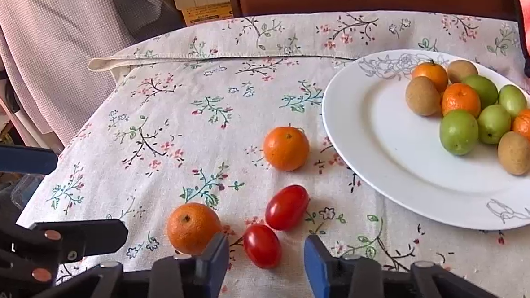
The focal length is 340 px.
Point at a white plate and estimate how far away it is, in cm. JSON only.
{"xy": [392, 148], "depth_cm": 22.0}
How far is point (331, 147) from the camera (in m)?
0.23
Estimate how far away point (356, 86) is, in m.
0.26
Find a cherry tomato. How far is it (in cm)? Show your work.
Location: (263, 247)
Endpoints: (252, 225), (272, 268)
Apparent size = sqrt((272 - 252)^2 + (268 - 225)^2) = 47 px
True size ≈ 2.6 cm
Depth = focal length * true size / apparent size = 340 * 2.6 / 47 = 18.8 cm
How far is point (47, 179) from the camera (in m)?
0.27
